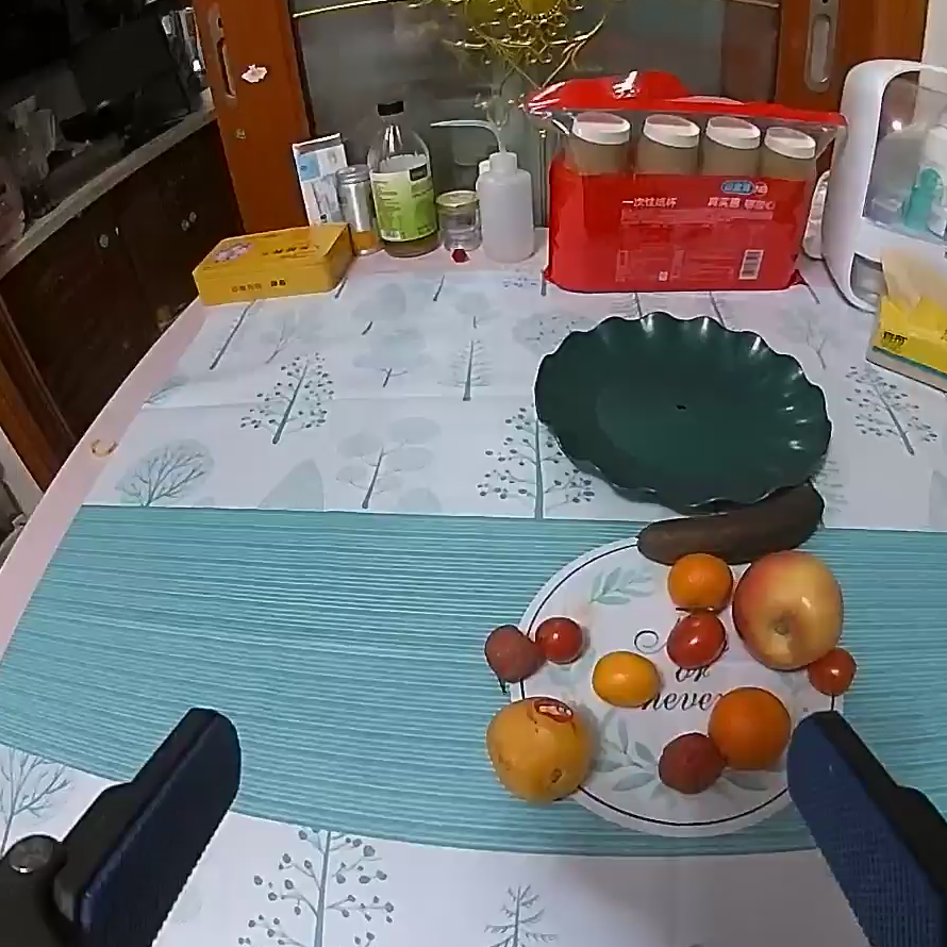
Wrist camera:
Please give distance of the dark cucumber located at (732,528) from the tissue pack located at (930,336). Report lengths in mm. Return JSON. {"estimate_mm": 342}
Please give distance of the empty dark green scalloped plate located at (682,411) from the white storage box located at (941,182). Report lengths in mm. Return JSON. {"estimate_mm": 465}
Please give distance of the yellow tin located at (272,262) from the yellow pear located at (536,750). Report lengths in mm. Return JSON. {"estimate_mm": 631}
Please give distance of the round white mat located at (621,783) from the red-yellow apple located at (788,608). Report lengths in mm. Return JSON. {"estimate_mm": 131}
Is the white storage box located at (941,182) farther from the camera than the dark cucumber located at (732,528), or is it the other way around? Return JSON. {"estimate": "white storage box"}
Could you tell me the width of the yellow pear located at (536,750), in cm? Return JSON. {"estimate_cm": 5.1}
